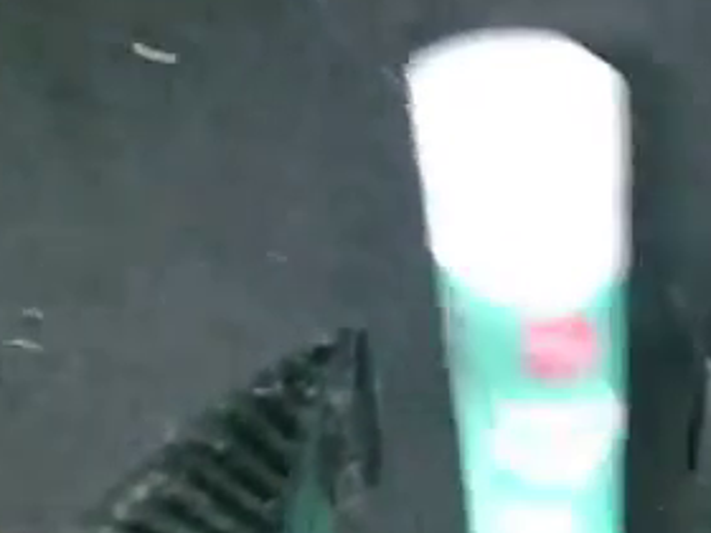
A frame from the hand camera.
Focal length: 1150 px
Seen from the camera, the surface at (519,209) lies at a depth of 12 centimetres.
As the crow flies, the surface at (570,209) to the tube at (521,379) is 2 centimetres.
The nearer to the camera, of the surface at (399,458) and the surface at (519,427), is the surface at (519,427).
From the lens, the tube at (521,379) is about 14 centimetres away.
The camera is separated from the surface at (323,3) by 13 centimetres.
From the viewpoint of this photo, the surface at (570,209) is 13 centimetres away.
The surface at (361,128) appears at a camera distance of 14 centimetres.
